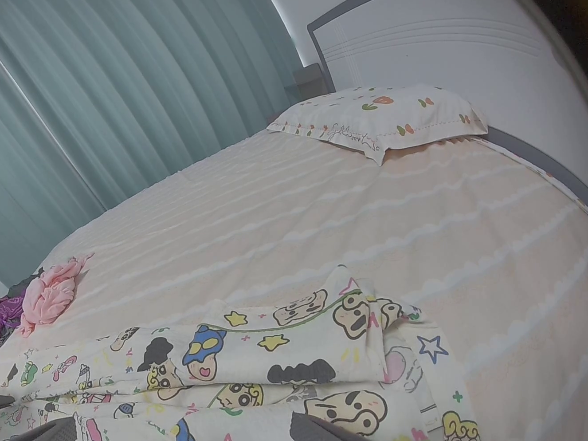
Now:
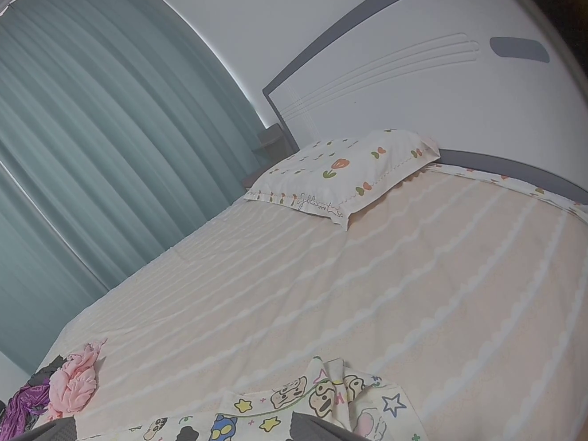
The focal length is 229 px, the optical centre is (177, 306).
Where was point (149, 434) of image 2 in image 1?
[117, 343]
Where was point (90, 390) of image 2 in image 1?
[65, 300]
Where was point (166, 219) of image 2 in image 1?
[178, 144]
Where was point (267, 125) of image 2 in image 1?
[306, 63]
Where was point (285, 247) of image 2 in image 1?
[307, 171]
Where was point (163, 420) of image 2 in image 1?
[134, 329]
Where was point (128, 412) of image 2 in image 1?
[99, 323]
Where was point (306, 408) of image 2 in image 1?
[329, 326]
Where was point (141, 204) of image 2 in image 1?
[152, 123]
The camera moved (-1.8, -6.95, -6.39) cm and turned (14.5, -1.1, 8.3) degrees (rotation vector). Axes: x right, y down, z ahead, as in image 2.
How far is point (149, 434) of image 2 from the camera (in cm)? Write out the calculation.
Match in image 1: (117, 343)
Lens distortion: too large to triangulate
Estimated depth ≈ 34.1 cm
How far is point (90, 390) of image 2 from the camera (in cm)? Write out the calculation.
Match in image 1: (65, 300)
Lens distortion: too large to triangulate
Estimated depth ≈ 59.3 cm
